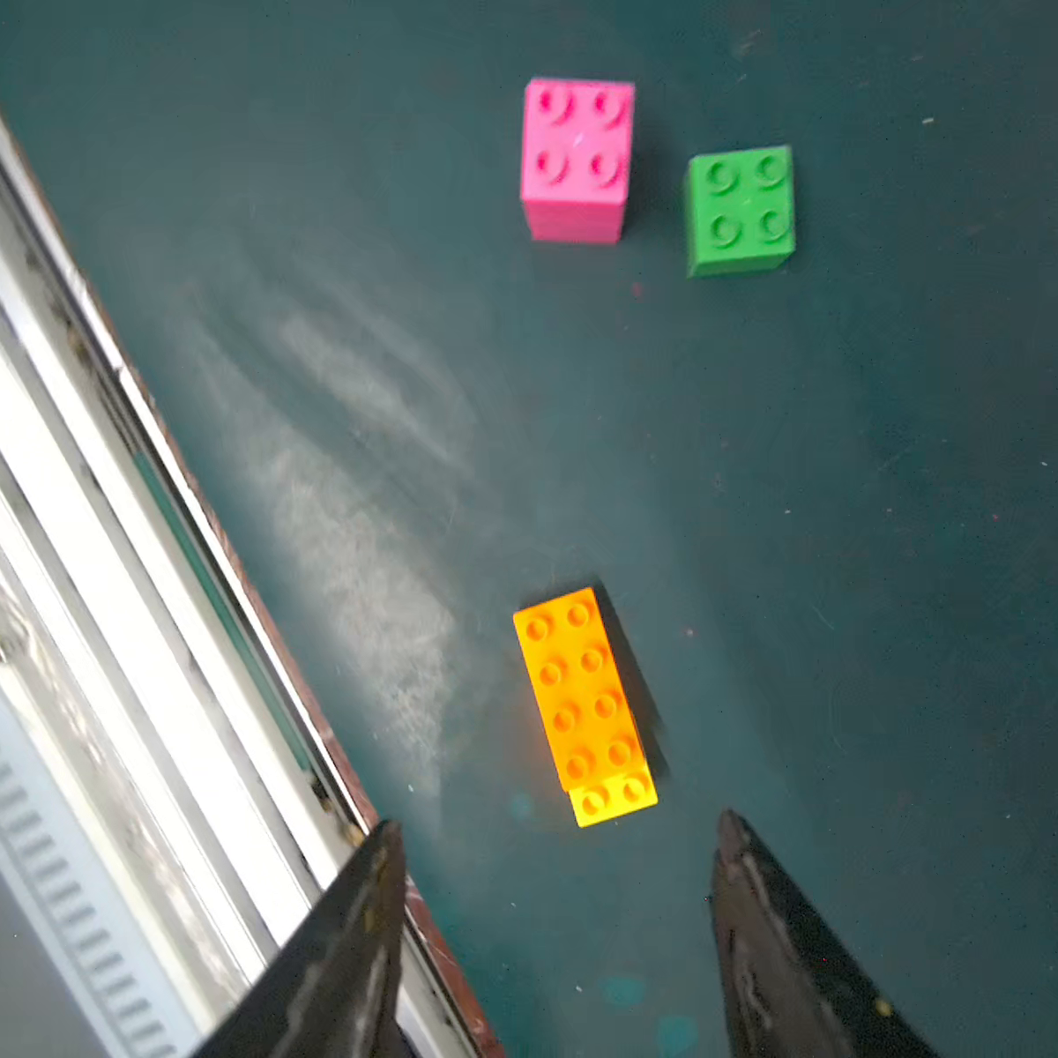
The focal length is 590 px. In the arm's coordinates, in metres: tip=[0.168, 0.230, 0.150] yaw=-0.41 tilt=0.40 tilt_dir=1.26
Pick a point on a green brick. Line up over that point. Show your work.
Green brick: at (739, 185)
Spot straight below the gripper: (551, 645)
Error right in the picture ≈ 0.061 m
Error up in the picture ≈ 0.150 m
Picture right, in the arm's axes = (cos(yaw), sin(yaw)) = (cos(-0.41), sin(-0.41)) = (0.917, -0.399)
Picture up, in the arm's axes = (-sin(yaw), cos(yaw)) = (0.399, 0.917)
Move = error right · picture right + error up · picture up = 0.061 · (0.917, -0.399) + 0.150 · (0.399, 0.917) = (0.116, 0.113) m
New position = tip + move = (0.168, 0.230) + (0.116, 0.113) = (0.284, 0.343) m
Length of the move = √(0.116² + 0.113²) = 0.162 m
Lined up already (within 0.02 m)? 0.162 ≥ 0.02, so no
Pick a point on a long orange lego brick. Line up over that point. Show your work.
Long orange lego brick: at (586, 718)
Spot straight below the gripper: (551, 645)
Error right in the picture ≈ 0.014 m
Error up in the picture ≈ -0.024 m
Picture right, in the arm's axes = (cos(yaw), sin(yaw)) = (cos(-0.41), sin(-0.41)) = (0.917, -0.399)
Picture up, in the arm's axes = (-sin(yaw), cos(yaw)) = (0.399, 0.917)
Move = error right · picture right + error up · picture up = 0.014 · (0.917, -0.399) + (-0.024) · (0.399, 0.917) = (0.003, -0.028) m
New position = tip + move = (0.168, 0.230) + (0.003, -0.028) = (0.171, 0.202) m
Length of the move = √(0.003² + (-0.028)²) = 0.028 m
Lined up already (within 0.02 m)? 0.028 ≥ 0.02, so no
